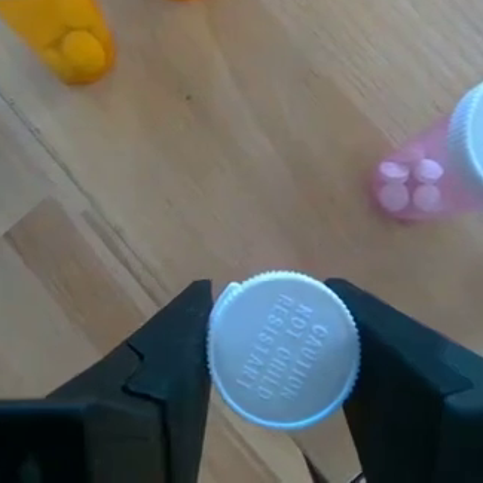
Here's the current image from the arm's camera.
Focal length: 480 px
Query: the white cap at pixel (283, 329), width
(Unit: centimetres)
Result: 2.6 cm
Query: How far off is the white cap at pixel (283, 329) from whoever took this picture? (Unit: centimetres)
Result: Roughly 8.2 cm.
